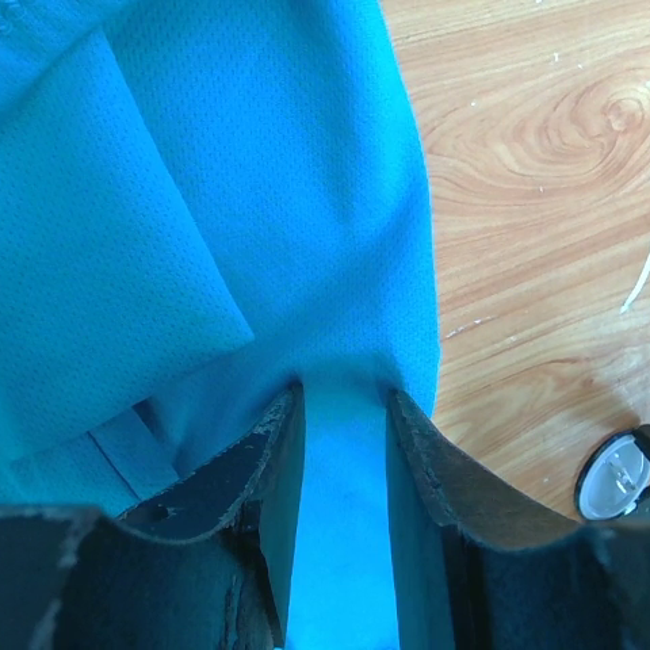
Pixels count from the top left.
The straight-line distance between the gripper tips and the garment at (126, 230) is 0.069 metres.
